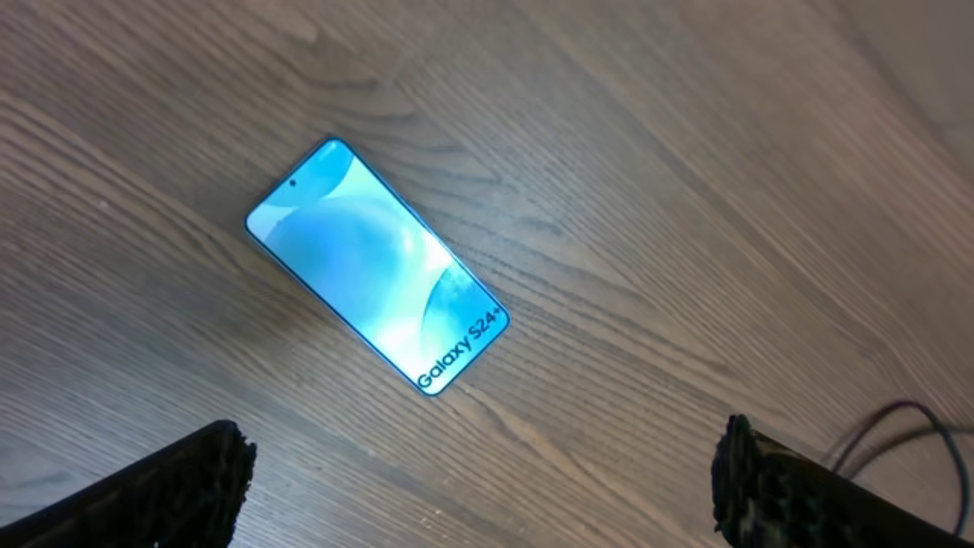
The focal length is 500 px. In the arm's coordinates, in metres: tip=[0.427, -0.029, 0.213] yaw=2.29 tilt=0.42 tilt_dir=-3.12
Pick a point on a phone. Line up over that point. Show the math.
Phone: pixel (376, 285)
Going straight down, the gripper lands at: (389, 282)
Offset right in the image ≈ -0.008 m
Offset up in the image ≈ -0.001 m
Image right, in the arm's axes = (cos(yaw), sin(yaw)) = (cos(2.29), sin(2.29)) = (-0.659, 0.752)
Image up, in the arm's axes = (-sin(yaw), cos(yaw)) = (-0.752, -0.659)
Move = offset right * image right + offset up * image up = -0.008 * (-0.659, 0.752) + (-0.001) * (-0.752, -0.659) = (0.006, -0.005) m
Target = tip + move = (0.427, -0.029) + (0.006, -0.005) = (0.433, -0.034) m
Distance to move = sqrt(0.006^2 + (-0.005)^2) = 0.008 m
Already lined up (within 0.02 m)? 0.008 < 0.02, so yes
